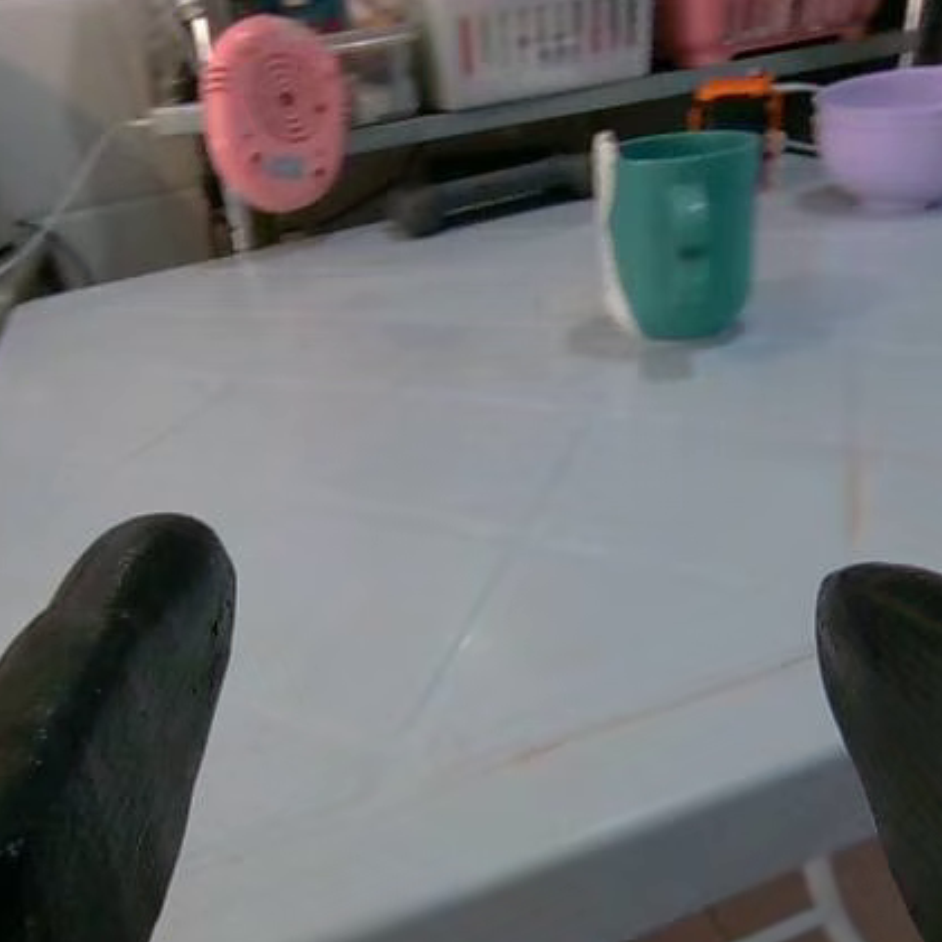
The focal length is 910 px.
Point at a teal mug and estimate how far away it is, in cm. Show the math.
Pixel: (674, 193)
Edges: (599, 236), (752, 233)
Apparent span = sqrt((752 - 599)^2 + (236 - 233)^2) = 153 px
Physical span ≈ 7.3 cm
Depth = focal length * physical span / apparent span = 910 * 7.3 / 153 = 43.4 cm
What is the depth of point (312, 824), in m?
0.220
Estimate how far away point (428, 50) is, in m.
0.819
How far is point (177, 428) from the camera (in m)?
0.467
